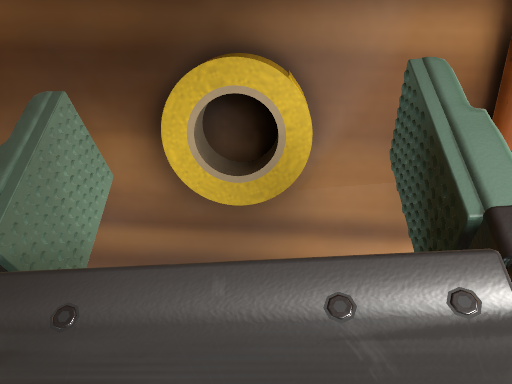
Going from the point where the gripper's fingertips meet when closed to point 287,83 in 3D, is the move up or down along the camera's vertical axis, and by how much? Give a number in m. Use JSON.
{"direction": "up", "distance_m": 0.021}

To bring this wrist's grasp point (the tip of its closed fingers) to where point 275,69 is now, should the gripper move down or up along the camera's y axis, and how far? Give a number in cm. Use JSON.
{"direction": "up", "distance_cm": 2.6}

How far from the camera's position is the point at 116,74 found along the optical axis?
183mm

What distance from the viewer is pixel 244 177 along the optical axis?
178mm

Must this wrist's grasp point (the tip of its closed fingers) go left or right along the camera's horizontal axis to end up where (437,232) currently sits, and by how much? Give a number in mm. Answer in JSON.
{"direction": "right", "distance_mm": 46}

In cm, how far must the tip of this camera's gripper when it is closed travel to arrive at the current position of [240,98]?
5.8

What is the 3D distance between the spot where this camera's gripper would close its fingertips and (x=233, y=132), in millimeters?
61

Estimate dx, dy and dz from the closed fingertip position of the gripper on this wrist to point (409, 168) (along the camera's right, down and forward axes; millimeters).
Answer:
(47, 14, -16)

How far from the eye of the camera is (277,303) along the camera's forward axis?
0.064 metres

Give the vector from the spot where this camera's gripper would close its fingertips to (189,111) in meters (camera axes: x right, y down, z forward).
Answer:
(-0.022, -0.012, 0.039)

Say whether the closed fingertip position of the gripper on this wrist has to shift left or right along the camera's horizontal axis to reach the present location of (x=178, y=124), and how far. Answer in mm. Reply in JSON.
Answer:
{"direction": "left", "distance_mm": 26}

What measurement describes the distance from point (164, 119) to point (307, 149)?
60mm

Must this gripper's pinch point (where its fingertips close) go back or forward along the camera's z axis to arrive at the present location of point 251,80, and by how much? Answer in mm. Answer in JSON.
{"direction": "forward", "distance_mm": 32}

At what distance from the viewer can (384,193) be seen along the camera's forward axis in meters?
0.197

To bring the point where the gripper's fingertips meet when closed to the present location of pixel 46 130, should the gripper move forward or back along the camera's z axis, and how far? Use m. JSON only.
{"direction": "back", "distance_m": 0.020}

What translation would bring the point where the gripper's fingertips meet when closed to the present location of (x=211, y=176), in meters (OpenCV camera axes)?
(-0.014, 0.014, 0.049)

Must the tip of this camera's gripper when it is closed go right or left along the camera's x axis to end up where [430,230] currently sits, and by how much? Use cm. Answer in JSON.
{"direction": "right", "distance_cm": 4.7}

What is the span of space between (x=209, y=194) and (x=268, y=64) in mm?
60

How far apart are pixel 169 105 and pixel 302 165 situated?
59 millimetres

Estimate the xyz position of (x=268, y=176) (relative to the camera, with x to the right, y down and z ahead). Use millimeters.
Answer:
(5, -7, 177)
